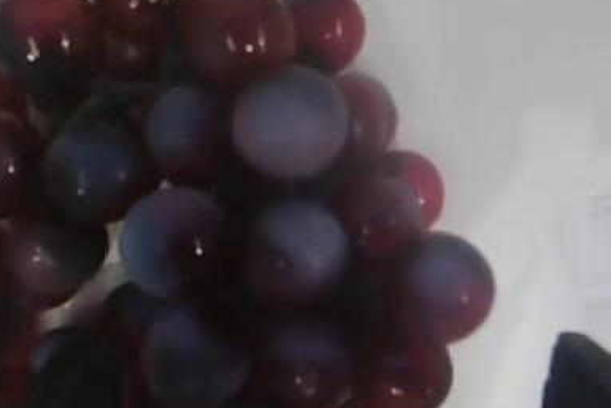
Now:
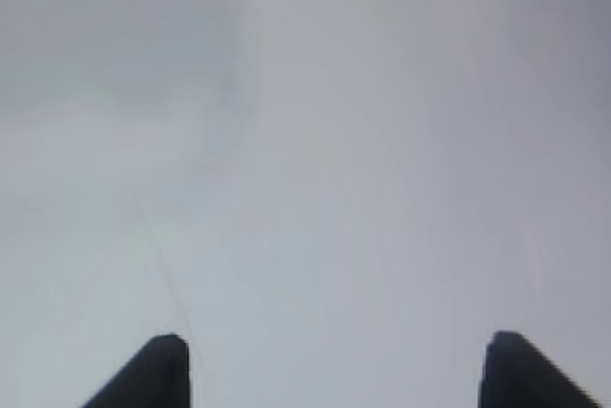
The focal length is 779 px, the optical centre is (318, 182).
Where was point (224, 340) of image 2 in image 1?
out of view
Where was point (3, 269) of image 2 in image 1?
out of view
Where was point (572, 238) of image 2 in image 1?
out of view
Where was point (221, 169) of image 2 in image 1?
out of view
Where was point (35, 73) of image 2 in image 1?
out of view
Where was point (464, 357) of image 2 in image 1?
out of view
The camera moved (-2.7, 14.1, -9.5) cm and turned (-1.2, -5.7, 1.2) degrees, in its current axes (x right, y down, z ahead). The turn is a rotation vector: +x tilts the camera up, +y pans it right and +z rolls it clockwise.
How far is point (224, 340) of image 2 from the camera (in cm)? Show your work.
In image 1: out of view, so can't triangulate
Depth ≈ 30.9 cm
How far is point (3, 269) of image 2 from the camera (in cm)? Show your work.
In image 1: out of view, so can't triangulate
Depth ≈ 30.4 cm
